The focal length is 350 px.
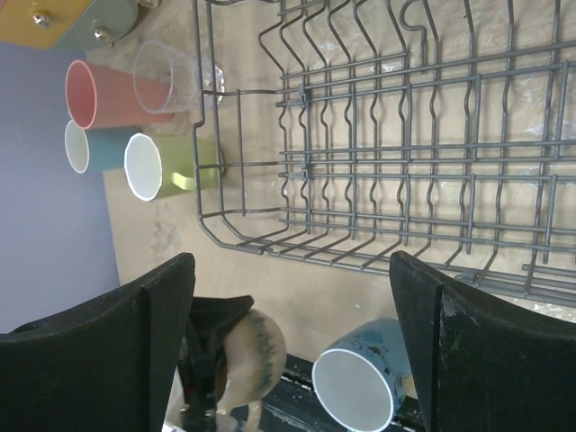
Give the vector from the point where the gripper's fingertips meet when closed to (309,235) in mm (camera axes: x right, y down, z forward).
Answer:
(20, 2, 293)

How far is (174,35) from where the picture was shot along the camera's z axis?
1.717ft

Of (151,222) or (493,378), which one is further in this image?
(151,222)

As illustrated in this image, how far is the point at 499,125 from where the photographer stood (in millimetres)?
298

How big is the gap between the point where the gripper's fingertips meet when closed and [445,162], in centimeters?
23.9

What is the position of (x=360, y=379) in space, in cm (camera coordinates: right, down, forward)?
(6.5, 15.4, 34.3)

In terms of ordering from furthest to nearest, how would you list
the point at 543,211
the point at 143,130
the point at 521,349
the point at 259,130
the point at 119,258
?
the point at 119,258 → the point at 143,130 → the point at 259,130 → the point at 543,211 → the point at 521,349

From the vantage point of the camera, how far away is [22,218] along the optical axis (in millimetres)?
654

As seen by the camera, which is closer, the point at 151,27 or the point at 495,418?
the point at 495,418

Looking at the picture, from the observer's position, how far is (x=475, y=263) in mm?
331

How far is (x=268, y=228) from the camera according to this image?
0.480 meters

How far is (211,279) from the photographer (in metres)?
0.577

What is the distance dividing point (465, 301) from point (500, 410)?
0.025 m

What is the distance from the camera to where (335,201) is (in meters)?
0.408

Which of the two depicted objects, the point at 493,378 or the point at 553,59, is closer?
the point at 493,378

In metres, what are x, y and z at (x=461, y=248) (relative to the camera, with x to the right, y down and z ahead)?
(0.159, 0.027, 0.335)

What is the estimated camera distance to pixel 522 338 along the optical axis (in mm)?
62

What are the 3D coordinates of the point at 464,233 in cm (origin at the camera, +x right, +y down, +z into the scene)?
(16.2, 1.2, 33.2)

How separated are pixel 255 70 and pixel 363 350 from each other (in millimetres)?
350

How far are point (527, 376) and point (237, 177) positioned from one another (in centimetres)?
46.3

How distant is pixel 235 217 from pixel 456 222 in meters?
0.302

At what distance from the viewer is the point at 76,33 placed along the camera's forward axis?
1.755 ft

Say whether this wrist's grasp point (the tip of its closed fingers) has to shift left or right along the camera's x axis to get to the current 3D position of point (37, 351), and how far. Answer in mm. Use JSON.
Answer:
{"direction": "left", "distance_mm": 42}

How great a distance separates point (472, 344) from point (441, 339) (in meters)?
0.018

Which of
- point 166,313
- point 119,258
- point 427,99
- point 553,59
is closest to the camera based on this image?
point 166,313

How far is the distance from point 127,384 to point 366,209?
32.5cm

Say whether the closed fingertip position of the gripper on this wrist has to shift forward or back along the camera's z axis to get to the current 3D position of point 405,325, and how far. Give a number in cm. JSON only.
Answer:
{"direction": "back", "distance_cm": 2.3}
